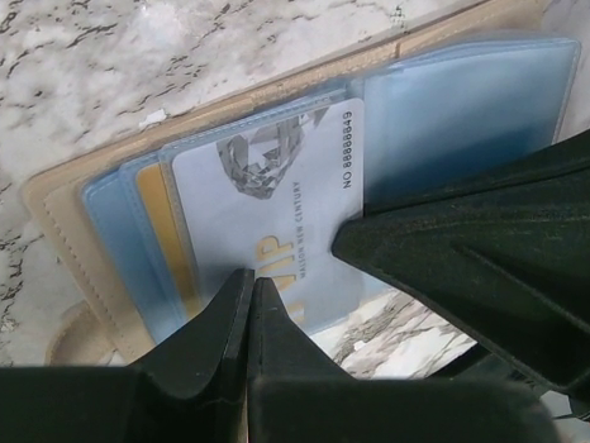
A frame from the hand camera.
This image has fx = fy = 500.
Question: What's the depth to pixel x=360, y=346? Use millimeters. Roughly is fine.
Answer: Looks like 227 mm.

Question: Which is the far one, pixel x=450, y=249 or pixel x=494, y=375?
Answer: It's pixel x=494, y=375.

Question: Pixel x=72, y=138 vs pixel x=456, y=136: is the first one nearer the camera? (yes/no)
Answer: Yes

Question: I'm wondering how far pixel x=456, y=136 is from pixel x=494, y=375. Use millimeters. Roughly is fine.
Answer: It's about 232 mm.

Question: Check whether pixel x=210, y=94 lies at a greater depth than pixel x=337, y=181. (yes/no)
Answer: No

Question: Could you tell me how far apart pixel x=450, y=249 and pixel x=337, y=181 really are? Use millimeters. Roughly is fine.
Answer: Approximately 39 mm.

